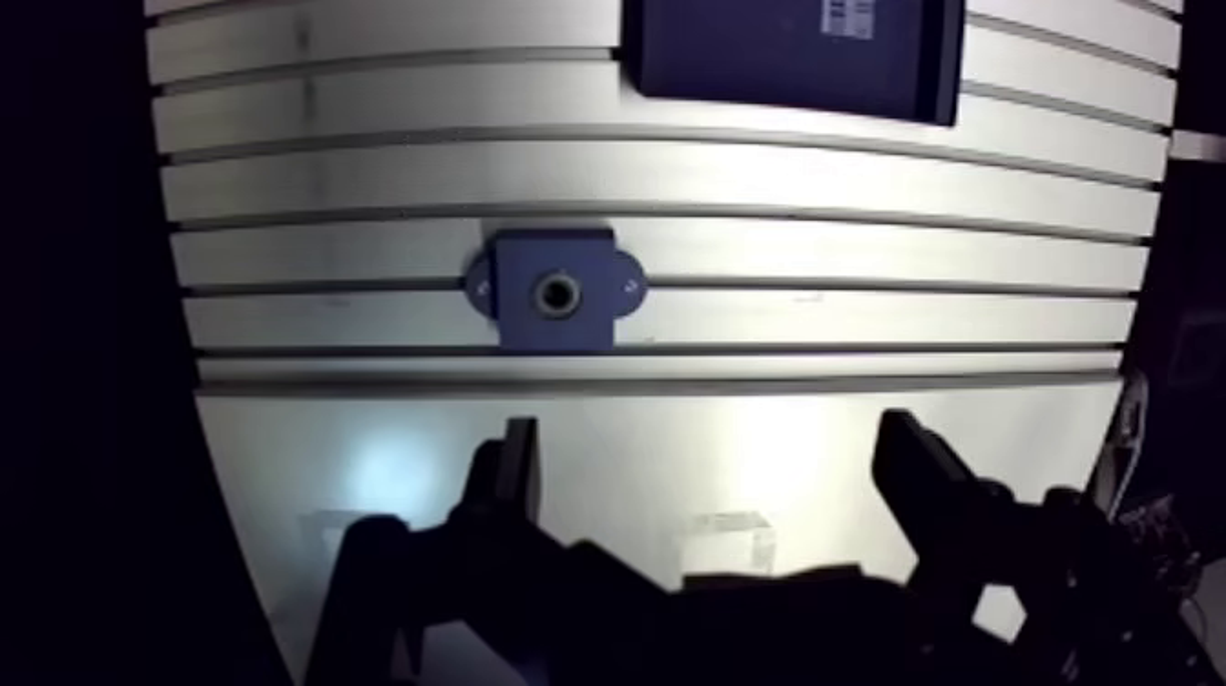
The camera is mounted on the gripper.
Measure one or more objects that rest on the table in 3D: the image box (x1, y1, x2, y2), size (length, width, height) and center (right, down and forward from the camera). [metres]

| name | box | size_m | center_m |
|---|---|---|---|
| blue mounting block | [465, 228, 648, 354] | [0.116, 0.079, 0.022] | [-0.037, -0.036, 0.453] |

